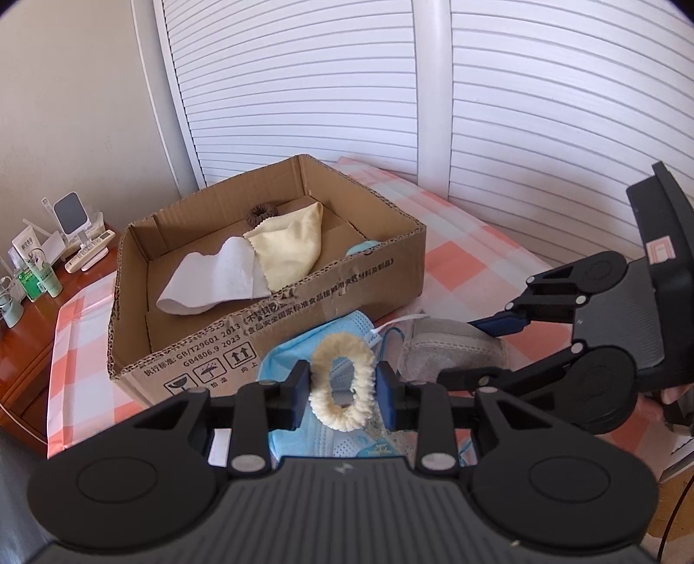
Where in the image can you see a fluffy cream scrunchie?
[344, 381]

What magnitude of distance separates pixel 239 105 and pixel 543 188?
0.636m

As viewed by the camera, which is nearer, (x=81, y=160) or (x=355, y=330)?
(x=355, y=330)

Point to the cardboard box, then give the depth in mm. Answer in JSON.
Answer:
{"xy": [330, 295], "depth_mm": 222}

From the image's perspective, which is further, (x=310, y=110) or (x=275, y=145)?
(x=275, y=145)

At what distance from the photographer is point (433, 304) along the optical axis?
0.930 ft

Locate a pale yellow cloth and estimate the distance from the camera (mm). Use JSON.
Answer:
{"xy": [291, 243], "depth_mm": 323}

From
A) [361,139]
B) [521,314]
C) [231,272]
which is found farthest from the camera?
[361,139]

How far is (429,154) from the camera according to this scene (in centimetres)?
42.3

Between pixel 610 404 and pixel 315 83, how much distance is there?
1.942ft

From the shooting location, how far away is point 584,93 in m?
0.242

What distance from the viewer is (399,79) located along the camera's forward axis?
1.335ft

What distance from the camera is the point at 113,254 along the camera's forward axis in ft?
1.752

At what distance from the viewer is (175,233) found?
368 mm

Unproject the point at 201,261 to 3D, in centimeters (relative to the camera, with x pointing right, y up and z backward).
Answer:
(-15.4, 3.1, -32.5)

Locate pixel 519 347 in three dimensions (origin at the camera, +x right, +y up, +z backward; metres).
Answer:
(0.145, -0.048, -0.237)

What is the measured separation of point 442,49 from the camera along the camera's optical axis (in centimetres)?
30.9

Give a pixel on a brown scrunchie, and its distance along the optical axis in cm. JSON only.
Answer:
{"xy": [260, 214], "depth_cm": 40.3}

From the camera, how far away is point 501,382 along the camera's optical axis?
16.4 cm

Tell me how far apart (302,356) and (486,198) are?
1.171 ft

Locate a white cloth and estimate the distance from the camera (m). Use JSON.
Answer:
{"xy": [213, 278], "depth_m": 0.294}

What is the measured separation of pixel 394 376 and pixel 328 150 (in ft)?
1.798
